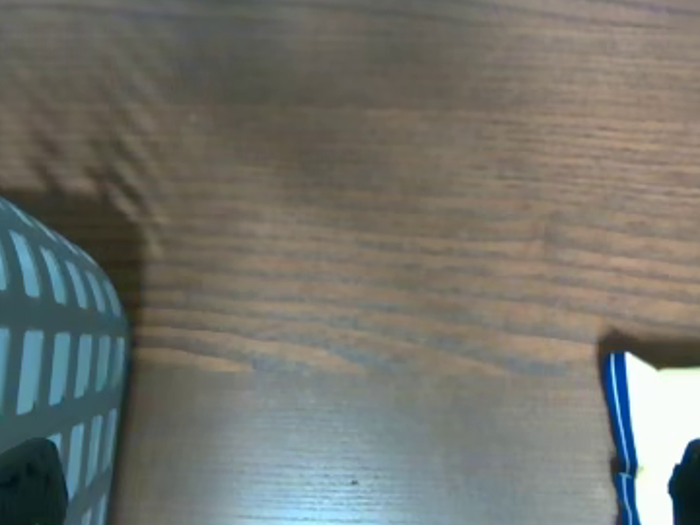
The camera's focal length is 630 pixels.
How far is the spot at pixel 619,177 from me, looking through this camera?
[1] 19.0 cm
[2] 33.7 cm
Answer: [2] 33.7 cm
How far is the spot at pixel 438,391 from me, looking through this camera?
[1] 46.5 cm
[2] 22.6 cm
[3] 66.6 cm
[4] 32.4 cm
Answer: [4] 32.4 cm
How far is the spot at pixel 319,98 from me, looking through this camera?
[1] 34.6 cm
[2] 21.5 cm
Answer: [1] 34.6 cm
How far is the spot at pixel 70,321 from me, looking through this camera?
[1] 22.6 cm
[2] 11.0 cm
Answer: [1] 22.6 cm
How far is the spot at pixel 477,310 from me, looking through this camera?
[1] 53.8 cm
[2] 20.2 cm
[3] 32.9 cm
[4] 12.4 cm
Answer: [3] 32.9 cm
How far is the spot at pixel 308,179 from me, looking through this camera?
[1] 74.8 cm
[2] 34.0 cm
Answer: [2] 34.0 cm
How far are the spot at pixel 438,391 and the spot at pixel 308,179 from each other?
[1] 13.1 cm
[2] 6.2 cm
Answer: [1] 13.1 cm
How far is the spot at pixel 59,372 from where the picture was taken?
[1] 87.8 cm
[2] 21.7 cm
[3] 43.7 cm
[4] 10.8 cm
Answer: [2] 21.7 cm
